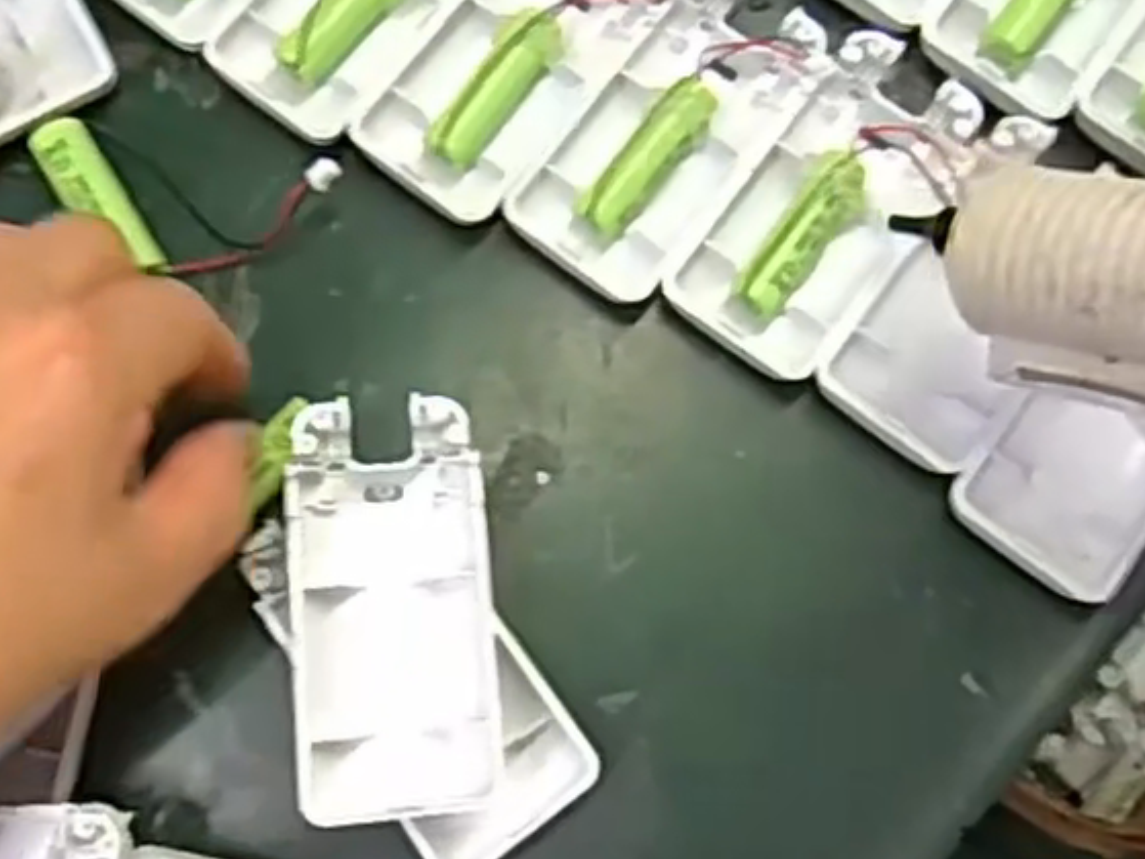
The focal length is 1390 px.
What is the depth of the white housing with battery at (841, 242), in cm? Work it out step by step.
Edge pixels: (955, 83), (744, 363)
Real size ≈ 9.3 cm
Size in pixels = √((955 - 744)² + (363 - 83)²) = 351 px
Depth = focal length × real size / size in pixels = 1390 × 9.3 / 351 = 36.8 cm
